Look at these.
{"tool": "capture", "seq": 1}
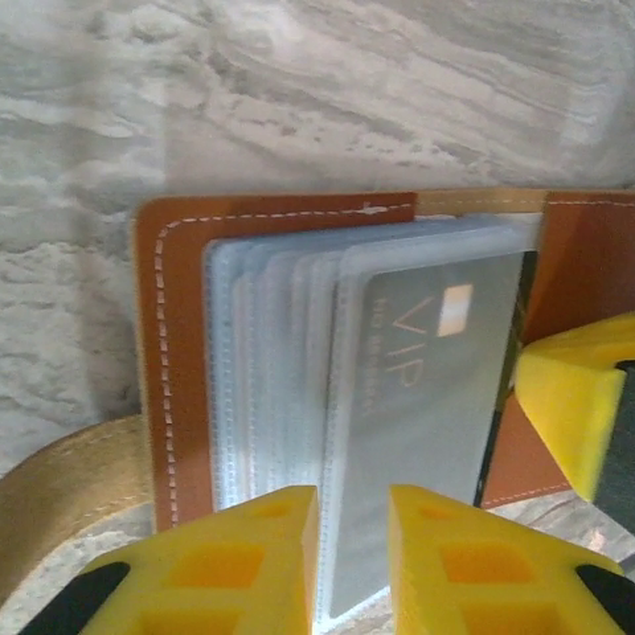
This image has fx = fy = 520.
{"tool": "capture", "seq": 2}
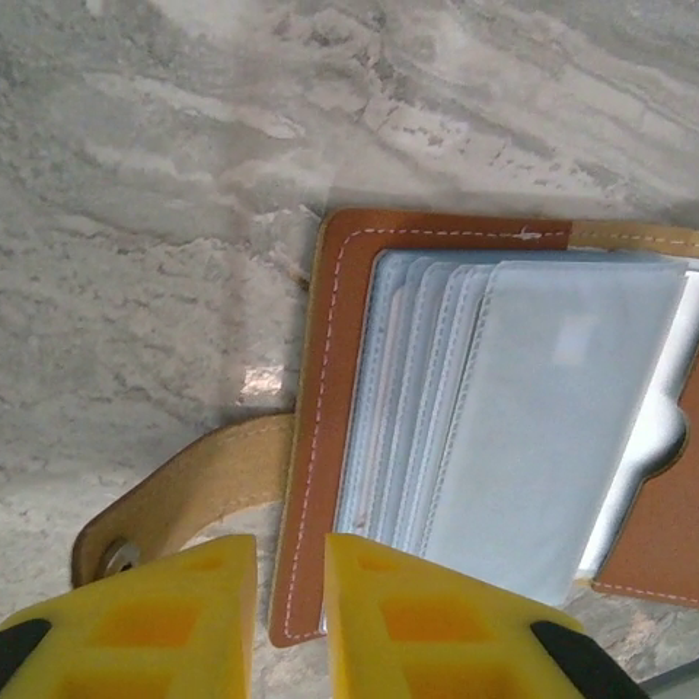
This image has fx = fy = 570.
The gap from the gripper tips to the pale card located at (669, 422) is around 10.9 cm.
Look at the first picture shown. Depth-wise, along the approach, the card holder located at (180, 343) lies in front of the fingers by 1.6 cm.
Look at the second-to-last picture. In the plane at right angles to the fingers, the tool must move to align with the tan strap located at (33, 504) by 5.6 cm to the left and 0.3 cm up.
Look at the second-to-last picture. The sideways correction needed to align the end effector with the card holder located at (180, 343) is 3.2 cm to the left.
